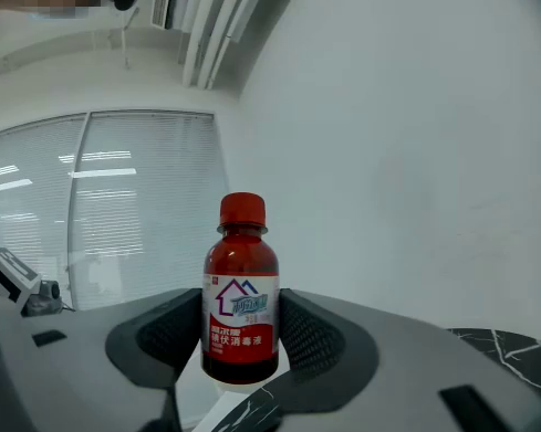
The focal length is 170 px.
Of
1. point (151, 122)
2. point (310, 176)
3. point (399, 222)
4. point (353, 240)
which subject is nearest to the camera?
point (399, 222)

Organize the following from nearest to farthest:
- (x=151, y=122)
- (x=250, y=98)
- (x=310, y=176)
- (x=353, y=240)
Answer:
(x=353, y=240) < (x=310, y=176) < (x=151, y=122) < (x=250, y=98)

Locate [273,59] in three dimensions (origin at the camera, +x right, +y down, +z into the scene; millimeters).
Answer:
(67, -1146, 949)

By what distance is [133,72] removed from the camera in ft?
3.156

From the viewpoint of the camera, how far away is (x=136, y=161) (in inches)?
34.77

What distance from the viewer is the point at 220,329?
85 mm

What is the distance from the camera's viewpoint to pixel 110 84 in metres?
0.825

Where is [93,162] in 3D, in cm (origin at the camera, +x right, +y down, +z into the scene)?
(-117.1, -35.1, 71.6)

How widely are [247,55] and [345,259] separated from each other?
6.353 feet

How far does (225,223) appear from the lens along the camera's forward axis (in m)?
0.107

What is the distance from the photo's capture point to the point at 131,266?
0.751 metres

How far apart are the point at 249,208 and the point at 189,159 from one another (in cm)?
120.6

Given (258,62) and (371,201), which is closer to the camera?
(371,201)

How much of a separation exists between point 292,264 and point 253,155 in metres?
0.875

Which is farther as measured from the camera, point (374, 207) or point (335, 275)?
point (335, 275)

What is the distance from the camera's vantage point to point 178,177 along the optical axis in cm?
101.9

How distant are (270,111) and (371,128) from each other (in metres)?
0.755

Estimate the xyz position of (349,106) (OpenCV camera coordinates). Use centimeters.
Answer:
(35.4, -46.4, 62.4)

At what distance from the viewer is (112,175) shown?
2.563ft

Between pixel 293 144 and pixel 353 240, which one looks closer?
pixel 353 240

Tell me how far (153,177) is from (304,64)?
46.40 inches

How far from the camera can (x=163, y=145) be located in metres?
1.008

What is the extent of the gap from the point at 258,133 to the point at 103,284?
1.490 metres
